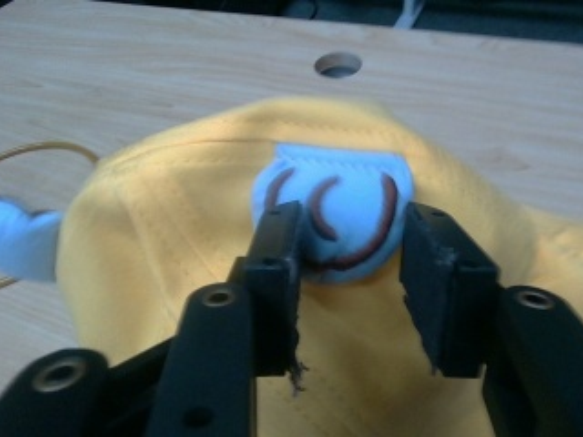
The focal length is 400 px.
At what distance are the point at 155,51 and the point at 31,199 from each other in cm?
23.1

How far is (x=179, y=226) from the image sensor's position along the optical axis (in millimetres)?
153

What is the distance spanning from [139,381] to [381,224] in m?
0.080

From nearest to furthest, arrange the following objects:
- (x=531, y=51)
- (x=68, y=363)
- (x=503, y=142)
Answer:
(x=68, y=363)
(x=503, y=142)
(x=531, y=51)

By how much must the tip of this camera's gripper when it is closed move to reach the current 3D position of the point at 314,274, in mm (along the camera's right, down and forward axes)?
(-8, 11, 11)

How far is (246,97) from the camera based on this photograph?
397 mm

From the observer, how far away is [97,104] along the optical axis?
1.390 feet

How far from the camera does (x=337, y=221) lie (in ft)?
0.403

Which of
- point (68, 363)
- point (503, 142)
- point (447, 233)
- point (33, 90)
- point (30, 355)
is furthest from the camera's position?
point (33, 90)

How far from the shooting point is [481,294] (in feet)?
0.233

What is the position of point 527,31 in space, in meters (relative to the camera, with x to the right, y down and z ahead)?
(0.915, -0.725, 1.475)

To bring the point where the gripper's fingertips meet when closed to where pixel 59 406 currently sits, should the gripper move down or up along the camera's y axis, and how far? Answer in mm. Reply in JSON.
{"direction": "down", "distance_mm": 17}

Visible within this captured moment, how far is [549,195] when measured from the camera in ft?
0.906

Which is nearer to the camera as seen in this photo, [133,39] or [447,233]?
[447,233]

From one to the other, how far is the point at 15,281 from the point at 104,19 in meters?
0.412

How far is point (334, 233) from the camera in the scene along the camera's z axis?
121 mm

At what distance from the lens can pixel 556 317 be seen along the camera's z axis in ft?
0.202

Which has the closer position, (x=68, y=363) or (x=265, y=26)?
(x=68, y=363)

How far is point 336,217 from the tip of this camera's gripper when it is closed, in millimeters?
14

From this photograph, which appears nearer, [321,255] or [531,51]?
[321,255]

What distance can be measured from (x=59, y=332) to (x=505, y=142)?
0.357 m

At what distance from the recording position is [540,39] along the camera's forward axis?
4.722ft

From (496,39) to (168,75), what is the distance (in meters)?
0.355

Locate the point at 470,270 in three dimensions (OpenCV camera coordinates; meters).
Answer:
(0.033, 0.009, 0.070)

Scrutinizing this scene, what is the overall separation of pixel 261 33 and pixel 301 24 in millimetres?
50

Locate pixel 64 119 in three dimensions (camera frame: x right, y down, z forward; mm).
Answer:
(-231, -101, 414)

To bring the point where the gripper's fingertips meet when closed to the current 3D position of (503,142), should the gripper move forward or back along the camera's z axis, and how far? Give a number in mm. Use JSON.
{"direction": "forward", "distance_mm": 202}
